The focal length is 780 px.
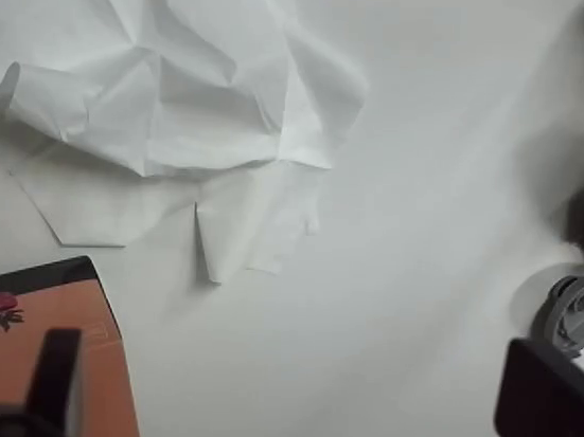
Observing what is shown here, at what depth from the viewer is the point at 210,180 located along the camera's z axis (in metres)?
0.589

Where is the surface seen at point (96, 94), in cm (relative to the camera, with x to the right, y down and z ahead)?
(-12.0, -7.7, 47.1)

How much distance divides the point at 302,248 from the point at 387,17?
0.191 m

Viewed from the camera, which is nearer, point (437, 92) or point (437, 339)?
point (437, 92)

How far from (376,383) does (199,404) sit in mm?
180

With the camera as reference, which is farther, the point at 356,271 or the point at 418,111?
the point at 356,271

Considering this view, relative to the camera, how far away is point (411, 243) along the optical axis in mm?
708

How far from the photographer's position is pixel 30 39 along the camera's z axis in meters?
0.495

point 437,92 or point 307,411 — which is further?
point 307,411

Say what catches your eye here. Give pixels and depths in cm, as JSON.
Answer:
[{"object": "grey lid", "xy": [578, 312], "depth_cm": 81.5}]

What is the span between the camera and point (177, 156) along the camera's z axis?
0.538 metres

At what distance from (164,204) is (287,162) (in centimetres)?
10.1

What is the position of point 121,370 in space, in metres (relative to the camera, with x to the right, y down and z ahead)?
(-0.110, 0.099, 0.491)

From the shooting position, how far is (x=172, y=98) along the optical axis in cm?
51.3

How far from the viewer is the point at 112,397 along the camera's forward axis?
0.497 m

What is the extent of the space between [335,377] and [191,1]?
38.6 centimetres

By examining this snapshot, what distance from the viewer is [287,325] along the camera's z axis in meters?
0.693

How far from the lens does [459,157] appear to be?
68.8 centimetres
